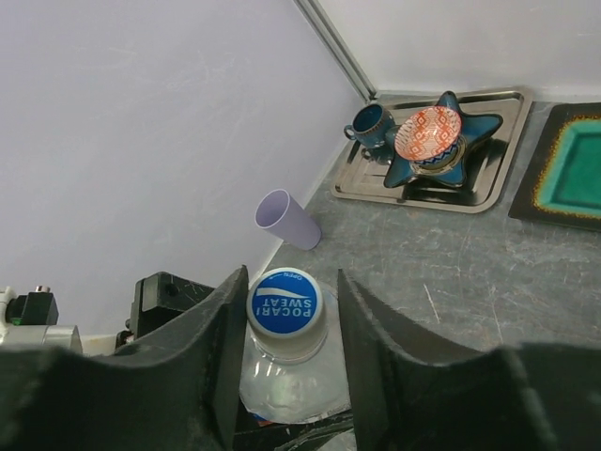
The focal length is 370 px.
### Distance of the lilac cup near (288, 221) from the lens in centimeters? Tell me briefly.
Roughly 69.1 centimetres.

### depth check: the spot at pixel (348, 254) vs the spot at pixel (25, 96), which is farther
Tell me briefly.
It's the spot at pixel (348, 254).

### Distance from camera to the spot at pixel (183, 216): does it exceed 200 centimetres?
no

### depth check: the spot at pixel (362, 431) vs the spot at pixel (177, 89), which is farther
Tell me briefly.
The spot at pixel (177, 89) is deeper.

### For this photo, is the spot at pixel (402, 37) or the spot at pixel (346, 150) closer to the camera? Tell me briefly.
The spot at pixel (402, 37) is closer.

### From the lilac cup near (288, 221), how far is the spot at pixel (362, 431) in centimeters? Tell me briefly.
I'd say 60.6 centimetres.

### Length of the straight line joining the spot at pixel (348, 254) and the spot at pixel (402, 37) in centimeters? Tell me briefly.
Roughly 43.9 centimetres in a straight line.

